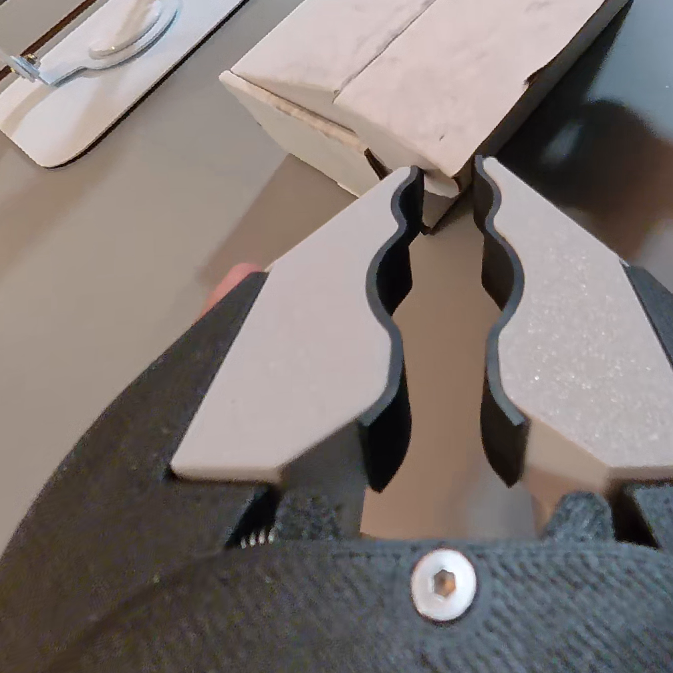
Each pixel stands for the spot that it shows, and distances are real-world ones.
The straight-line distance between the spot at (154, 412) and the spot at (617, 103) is 20.0 centimetres.
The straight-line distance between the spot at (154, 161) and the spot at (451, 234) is 20.2 centimetres.
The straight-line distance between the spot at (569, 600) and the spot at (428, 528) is 12.4 centimetres.
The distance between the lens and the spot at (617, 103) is 18.6 centimetres.
